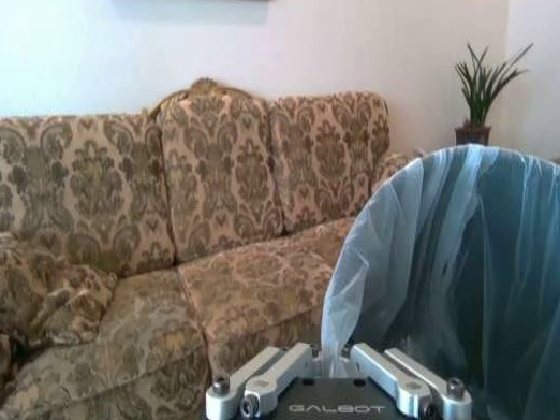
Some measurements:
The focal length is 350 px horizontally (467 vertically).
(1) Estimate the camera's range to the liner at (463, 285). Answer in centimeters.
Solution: 26.0 centimeters.
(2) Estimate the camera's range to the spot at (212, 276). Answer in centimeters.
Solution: 141.3 centimeters.
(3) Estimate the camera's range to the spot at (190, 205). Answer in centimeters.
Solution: 162.1 centimeters.
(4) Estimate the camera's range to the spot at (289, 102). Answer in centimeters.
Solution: 183.4 centimeters.
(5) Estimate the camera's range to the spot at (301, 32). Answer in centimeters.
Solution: 208.3 centimeters.
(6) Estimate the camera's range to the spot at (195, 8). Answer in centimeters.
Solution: 183.6 centimeters.
